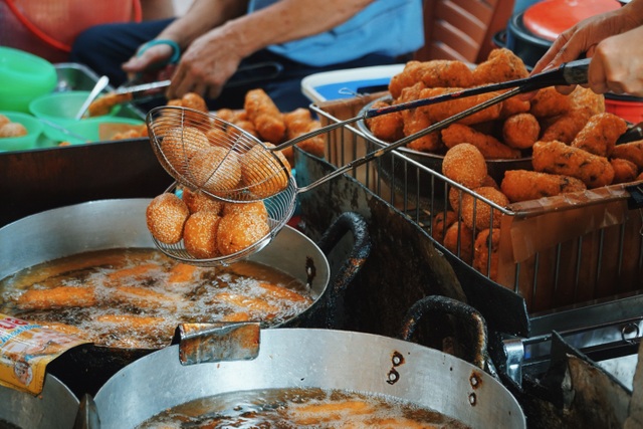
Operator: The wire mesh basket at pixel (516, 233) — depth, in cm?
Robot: 107.3 cm from the camera.
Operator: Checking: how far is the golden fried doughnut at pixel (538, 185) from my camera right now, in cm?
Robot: Approximately 116.1 cm.
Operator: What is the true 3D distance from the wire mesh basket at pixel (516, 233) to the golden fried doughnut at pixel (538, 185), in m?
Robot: approx 0.105 m
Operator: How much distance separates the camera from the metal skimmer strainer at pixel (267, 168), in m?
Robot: Around 1.176 m.
